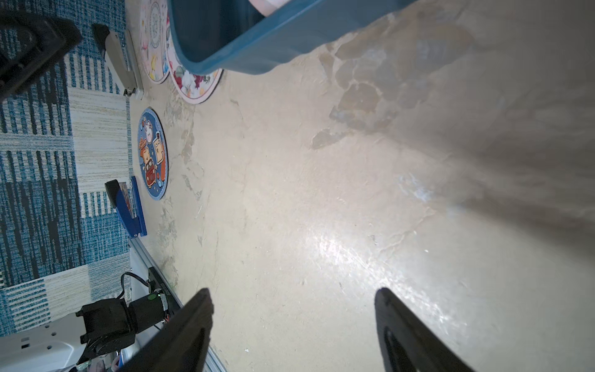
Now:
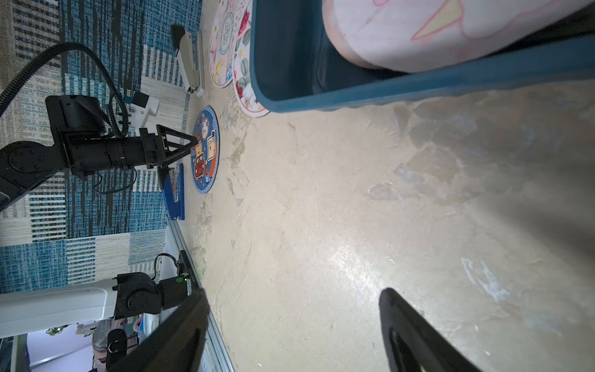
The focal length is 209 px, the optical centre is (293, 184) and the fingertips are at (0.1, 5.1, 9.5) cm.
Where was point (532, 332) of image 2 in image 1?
[454, 218]
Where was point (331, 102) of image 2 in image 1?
[248, 41]
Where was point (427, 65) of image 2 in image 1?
out of view
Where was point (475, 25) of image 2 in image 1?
out of view
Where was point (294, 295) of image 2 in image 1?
[265, 267]
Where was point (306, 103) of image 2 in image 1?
[228, 51]
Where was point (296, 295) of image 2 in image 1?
[267, 266]
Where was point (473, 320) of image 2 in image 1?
[411, 227]
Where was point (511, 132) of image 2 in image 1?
[411, 52]
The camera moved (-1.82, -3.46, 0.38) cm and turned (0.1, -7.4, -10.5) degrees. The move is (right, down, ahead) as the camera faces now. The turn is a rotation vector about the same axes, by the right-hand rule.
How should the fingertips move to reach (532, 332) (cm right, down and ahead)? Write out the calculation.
Match in image 1: (454, 218)
Lens distortion: small, but non-square pixels can throw off triangulation
Estimated depth ≈ 11.1 cm
Right of the camera ≈ 12.7 cm
Down from the camera ≈ 7.3 cm
Offset = (right, down, depth) − fingertips = (12.7, 7.3, 11.1) − (0.1, 5.1, 9.5) = (12.6, 2.2, 1.6) cm
Between the fingers? no
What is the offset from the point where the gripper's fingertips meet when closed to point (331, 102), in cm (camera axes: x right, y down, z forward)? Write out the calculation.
Match in image 1: (248, 41)
Lens distortion: small
Without the rotation = (248, 41) rotated by (-0.1, 7.4, 10.5) degrees = (302, 40)
Shift in y = 40 − 102 = -62 px
Pixels from centre = 40 − 184 = -144 px
Depth = (focal length × move down − pixels from centre × move ahead) ÷ shift = (209 × (-3.46) − (-144) × 0.38) ÷ (-62) = (-723.14 − (-54.72)) ÷ (-62) = -668.42 ÷ (-62) = 10.8 cm
Right of the camera ≈ 1.9 cm
Down from the camera ≈ -4.0 cm
Offset = (right, down, depth) − fingertips = (1.9, -4.0, 10.8) − (0.1, 5.1, 9.5) = (1.8, -9.1, 1.3) cm
Between the fingers? no
